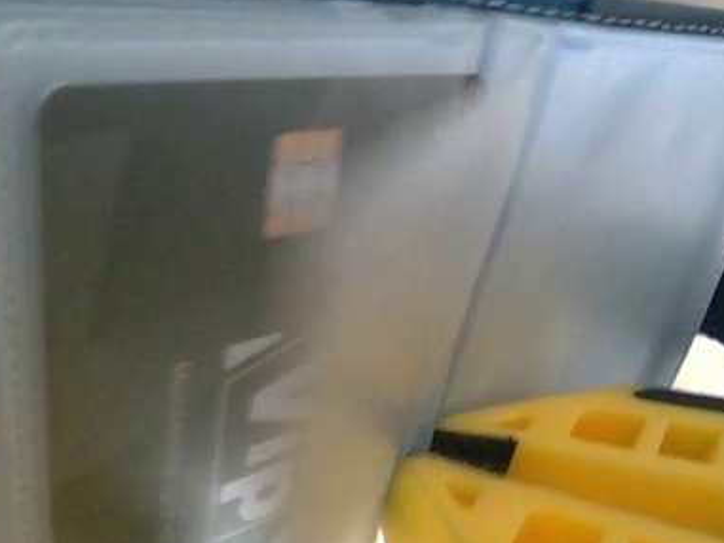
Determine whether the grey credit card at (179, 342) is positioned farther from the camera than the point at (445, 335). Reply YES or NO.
NO
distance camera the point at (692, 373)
20.5 centimeters
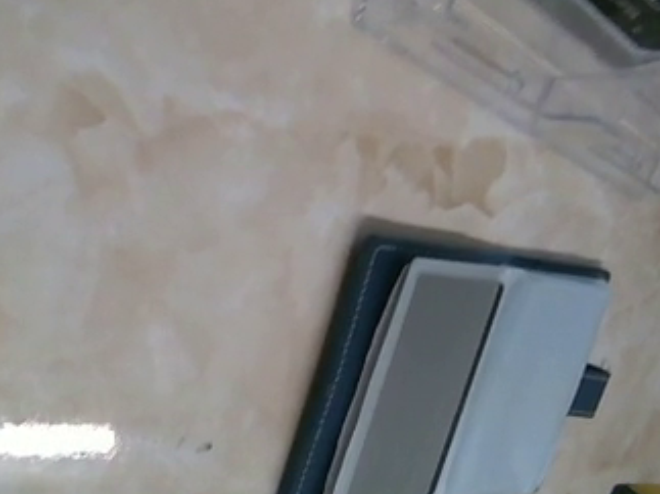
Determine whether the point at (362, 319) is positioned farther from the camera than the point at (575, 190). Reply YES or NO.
NO
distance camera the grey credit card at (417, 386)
28.3 centimeters
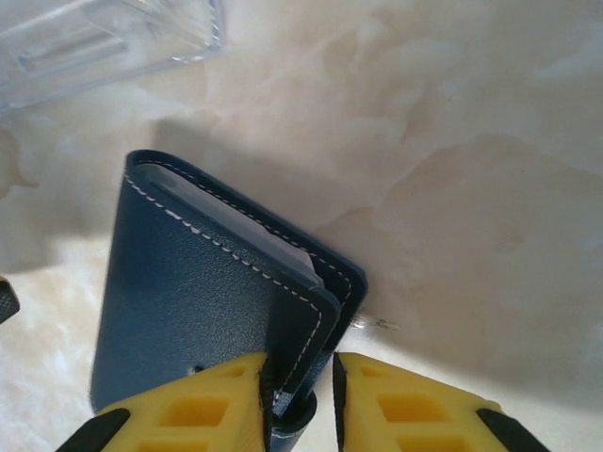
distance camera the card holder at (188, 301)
9.8 centimeters
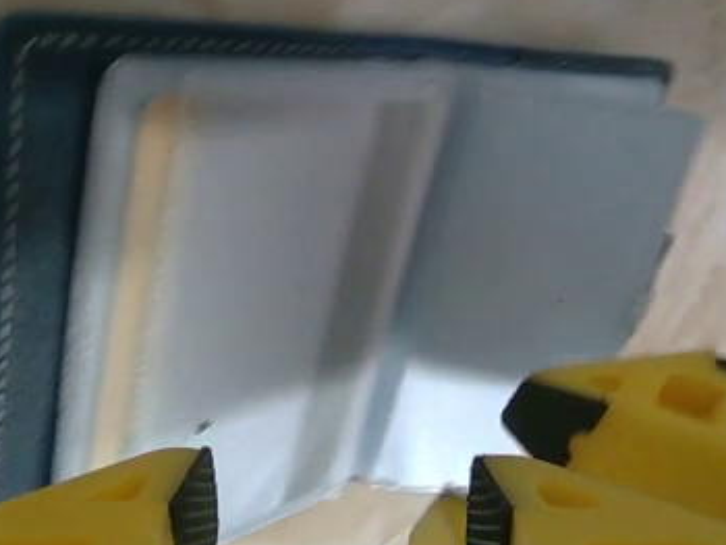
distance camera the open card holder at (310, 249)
13.9 centimeters
